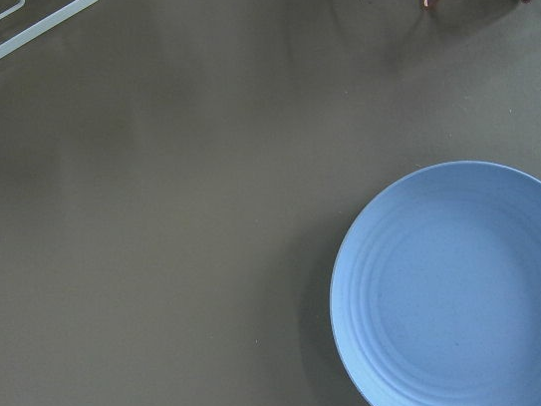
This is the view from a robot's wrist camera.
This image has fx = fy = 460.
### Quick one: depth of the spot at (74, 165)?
15.1 inches or so.

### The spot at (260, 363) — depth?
It's about 15.0 inches away.

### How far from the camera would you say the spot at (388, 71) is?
Close to 15.9 inches.

